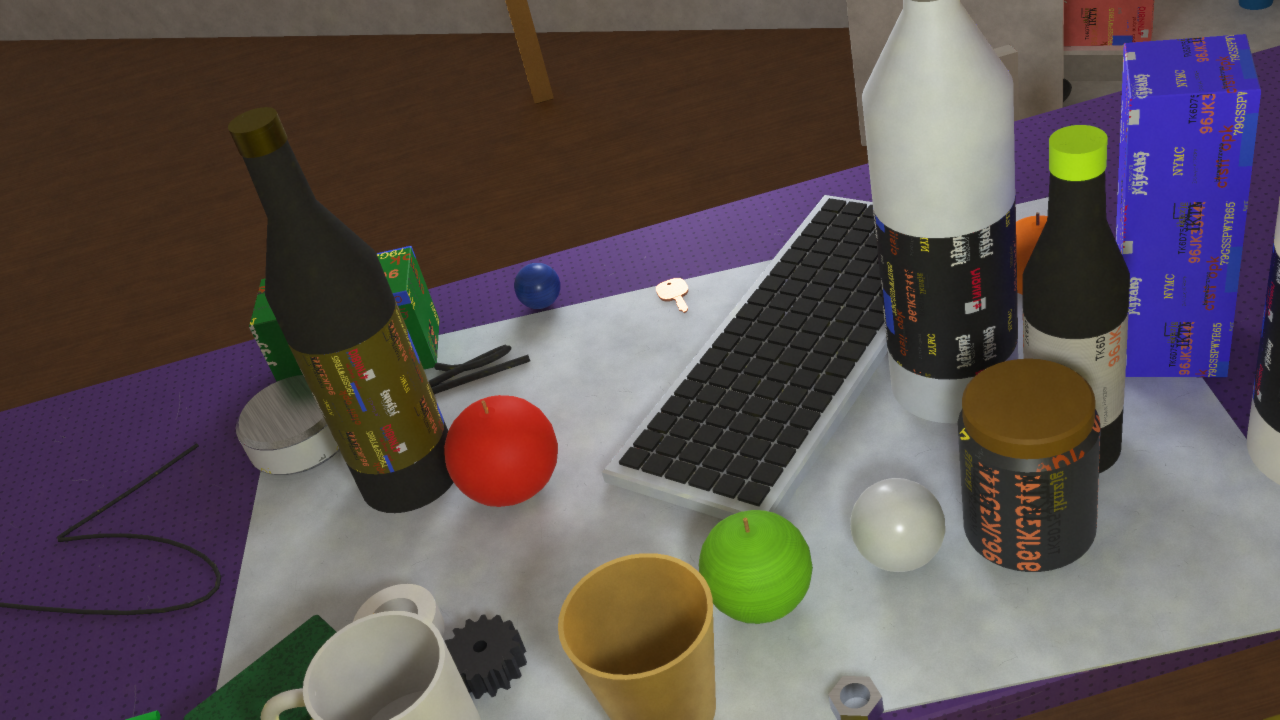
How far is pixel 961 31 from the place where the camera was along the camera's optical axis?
709mm

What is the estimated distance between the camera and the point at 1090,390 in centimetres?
70.4

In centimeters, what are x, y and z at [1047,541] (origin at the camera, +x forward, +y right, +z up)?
(72.7, 23.6, -10.5)

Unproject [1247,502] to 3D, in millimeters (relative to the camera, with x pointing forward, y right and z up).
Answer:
(760, 367, -86)

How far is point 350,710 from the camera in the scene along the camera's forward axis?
74.4cm

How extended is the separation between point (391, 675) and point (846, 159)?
2.052 m

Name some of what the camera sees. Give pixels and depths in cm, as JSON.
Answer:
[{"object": "can", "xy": [285, 429], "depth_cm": 95.0}]

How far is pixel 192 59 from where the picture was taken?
381.2 cm

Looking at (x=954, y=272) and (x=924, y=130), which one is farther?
(x=954, y=272)

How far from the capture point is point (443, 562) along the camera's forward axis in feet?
2.815

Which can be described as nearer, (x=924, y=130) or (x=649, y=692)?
(x=649, y=692)

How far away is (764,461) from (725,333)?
0.144m

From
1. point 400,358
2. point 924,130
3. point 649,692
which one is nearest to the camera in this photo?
point 649,692

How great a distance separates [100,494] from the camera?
0.995 m

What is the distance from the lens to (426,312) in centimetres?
103.6

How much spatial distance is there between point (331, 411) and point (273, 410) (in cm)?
14.3

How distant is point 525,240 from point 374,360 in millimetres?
1832

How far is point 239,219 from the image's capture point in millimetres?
2966
